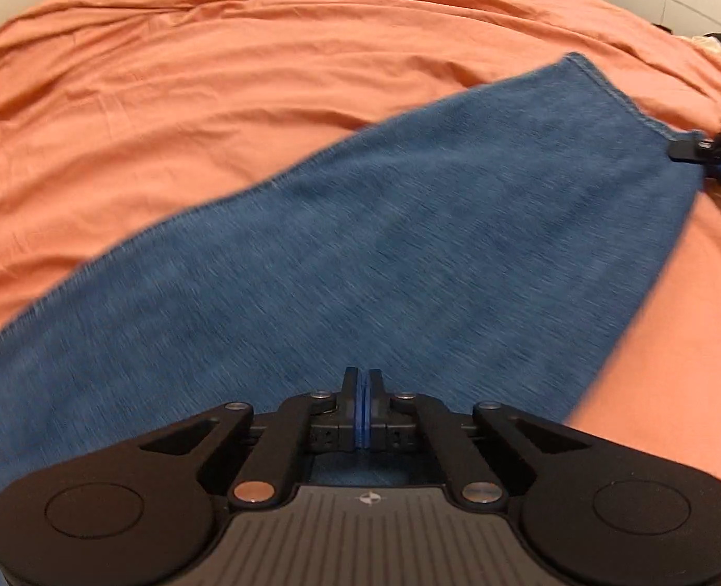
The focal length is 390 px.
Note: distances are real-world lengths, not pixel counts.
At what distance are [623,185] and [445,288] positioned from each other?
0.482 ft

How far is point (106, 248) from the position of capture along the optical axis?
210mm

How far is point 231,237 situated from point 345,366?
0.094 metres

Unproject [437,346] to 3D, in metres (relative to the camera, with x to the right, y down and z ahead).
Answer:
(0.031, 0.021, 0.153)

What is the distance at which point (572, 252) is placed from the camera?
17.3 cm

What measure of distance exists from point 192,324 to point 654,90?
0.442 meters

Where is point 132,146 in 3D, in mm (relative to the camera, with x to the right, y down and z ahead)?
(-194, -123, 270)

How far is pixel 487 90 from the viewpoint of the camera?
0.264 m

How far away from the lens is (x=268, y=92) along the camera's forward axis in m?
0.292

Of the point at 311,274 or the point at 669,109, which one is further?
the point at 669,109

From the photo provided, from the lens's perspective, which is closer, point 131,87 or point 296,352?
point 296,352

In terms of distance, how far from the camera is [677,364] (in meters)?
0.130

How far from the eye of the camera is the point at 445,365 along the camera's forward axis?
0.147m

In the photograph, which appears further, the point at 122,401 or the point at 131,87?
the point at 131,87

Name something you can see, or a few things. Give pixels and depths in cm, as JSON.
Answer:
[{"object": "orange duvet", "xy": [211, 94], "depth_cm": 30.5}]

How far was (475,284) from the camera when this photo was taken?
0.168 meters

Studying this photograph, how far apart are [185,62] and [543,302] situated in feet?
1.511

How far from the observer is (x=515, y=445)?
74mm
